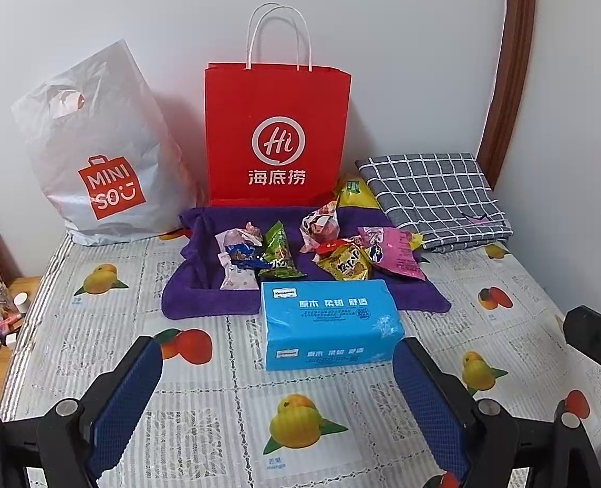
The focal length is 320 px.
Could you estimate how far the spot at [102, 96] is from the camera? 32.1cm
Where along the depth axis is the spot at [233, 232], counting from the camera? 49.0cm
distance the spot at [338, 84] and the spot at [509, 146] 53.3cm
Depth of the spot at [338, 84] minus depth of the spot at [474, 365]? 9.8cm
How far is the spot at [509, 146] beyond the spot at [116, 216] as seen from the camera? 24.1cm
